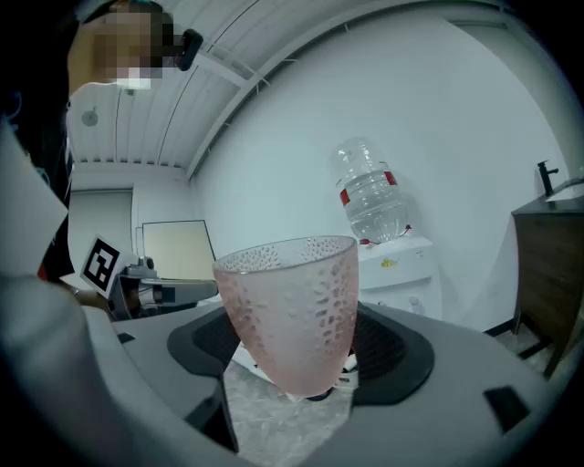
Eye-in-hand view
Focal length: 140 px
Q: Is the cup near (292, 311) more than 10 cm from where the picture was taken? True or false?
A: false
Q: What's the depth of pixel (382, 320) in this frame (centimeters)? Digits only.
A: 5.3
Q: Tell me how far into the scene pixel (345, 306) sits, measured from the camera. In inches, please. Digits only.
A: 2.4
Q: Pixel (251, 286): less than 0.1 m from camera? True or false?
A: true
